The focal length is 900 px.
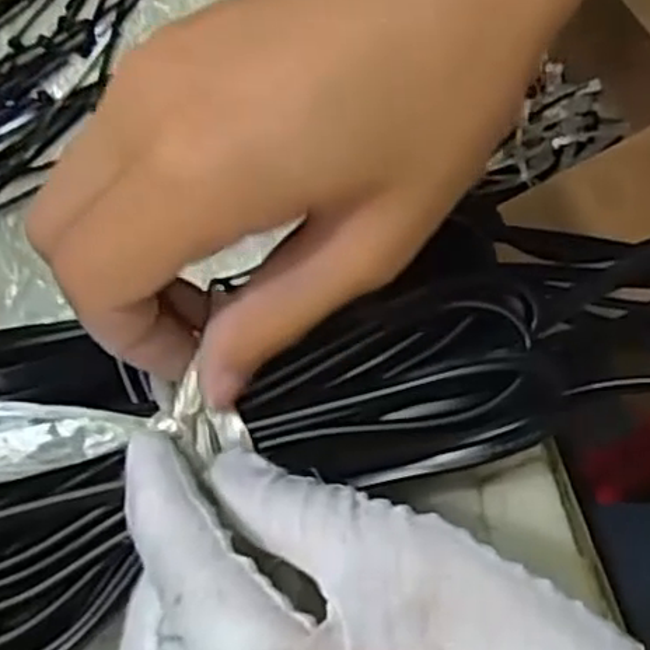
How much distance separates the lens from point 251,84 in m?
0.181

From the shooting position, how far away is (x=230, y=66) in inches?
7.29

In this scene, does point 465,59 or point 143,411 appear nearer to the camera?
point 465,59

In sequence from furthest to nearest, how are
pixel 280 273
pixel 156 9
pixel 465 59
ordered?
pixel 156 9
pixel 280 273
pixel 465 59

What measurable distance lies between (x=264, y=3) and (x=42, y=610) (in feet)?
0.516

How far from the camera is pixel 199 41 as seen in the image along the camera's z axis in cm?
19.2

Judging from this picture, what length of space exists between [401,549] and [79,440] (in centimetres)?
8.5

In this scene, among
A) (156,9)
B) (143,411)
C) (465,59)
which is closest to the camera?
(465,59)

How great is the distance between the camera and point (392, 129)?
0.611ft

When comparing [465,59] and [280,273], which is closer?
[465,59]

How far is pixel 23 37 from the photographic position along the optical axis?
38.0 centimetres

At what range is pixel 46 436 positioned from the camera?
226mm

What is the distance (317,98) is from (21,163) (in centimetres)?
20.9

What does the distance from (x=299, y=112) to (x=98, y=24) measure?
228 mm

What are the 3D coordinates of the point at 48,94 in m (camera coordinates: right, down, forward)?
(-0.105, -0.088, 0.370)

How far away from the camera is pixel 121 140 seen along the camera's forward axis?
19.6 centimetres

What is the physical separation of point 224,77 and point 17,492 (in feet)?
0.378

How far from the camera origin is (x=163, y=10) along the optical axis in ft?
1.249

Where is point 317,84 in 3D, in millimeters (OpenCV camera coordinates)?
(-1, -46, 181)

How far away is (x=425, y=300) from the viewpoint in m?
0.240

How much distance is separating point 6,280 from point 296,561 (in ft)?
0.595

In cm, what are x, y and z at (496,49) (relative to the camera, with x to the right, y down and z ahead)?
(3.7, -5.7, 19.0)
